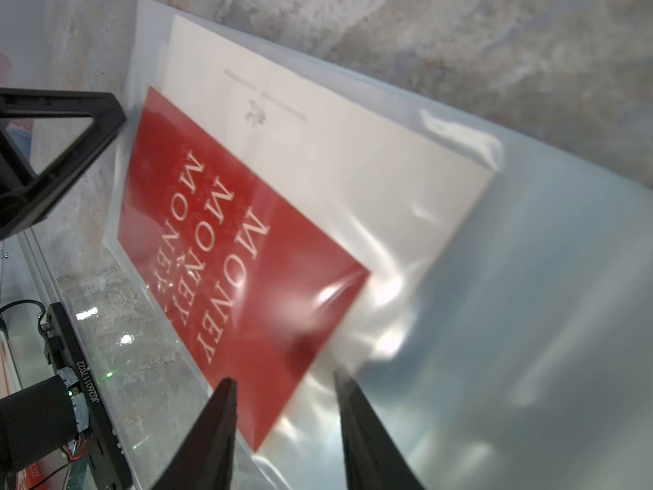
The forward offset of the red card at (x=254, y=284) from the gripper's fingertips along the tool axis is 0.03 m.
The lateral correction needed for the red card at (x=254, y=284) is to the left.
